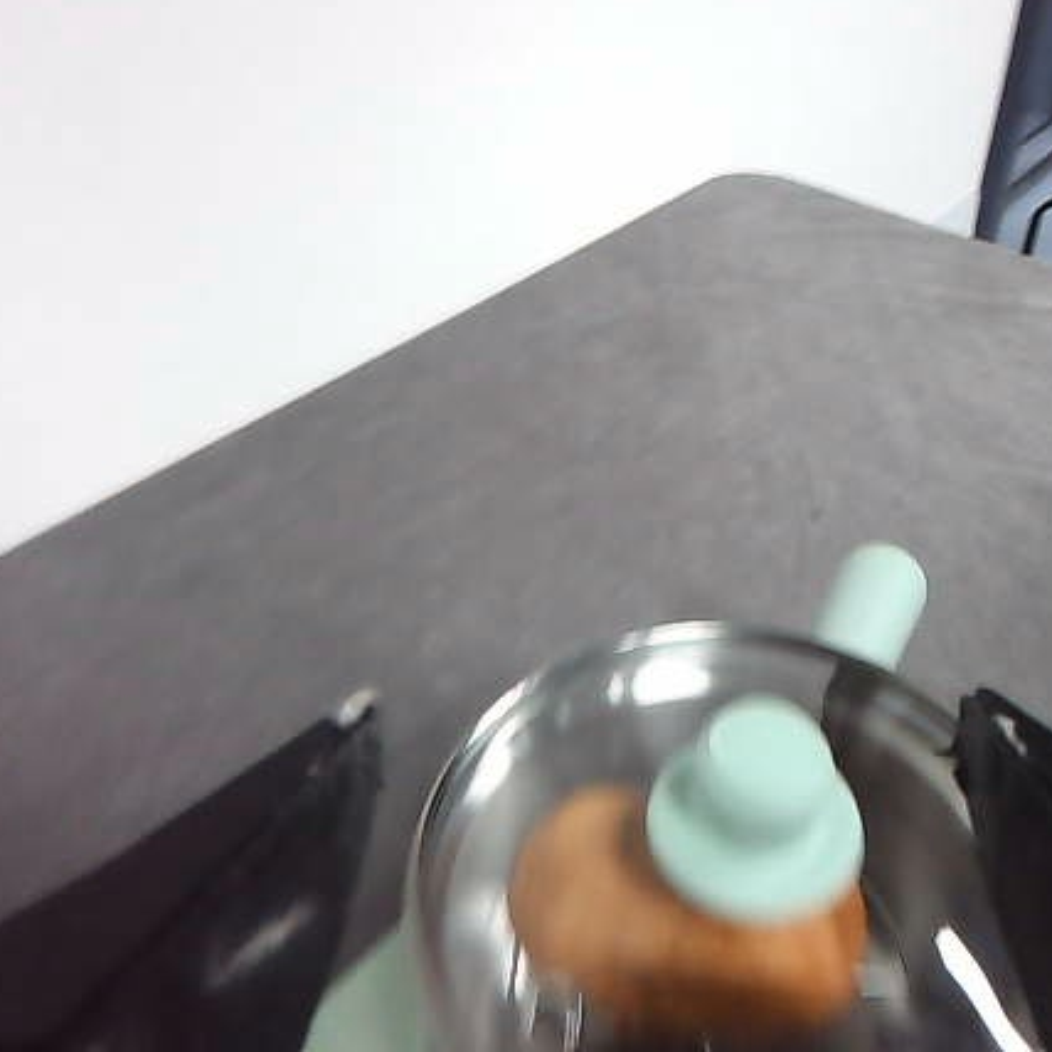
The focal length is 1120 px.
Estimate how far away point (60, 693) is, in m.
0.469
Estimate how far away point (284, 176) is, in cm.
57.5
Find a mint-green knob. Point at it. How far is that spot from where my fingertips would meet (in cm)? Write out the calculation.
Where the fingertips would meet: at (680, 731), depth ≈ 12.3 cm
Mint-green knob: at (755, 819), depth ≈ 23.9 cm
Forward = object depth − fingertip depth = 23.9 − 12.3 = 11.6 cm
Right of the fingertips ≈ 1.7 cm
Down from the fingertips ≈ 4.6 cm
Distance = √(forward² + right² + down²) = √(11.6² + 1.7² + 4.6²) = 12.6 cm
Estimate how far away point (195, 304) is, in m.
0.565
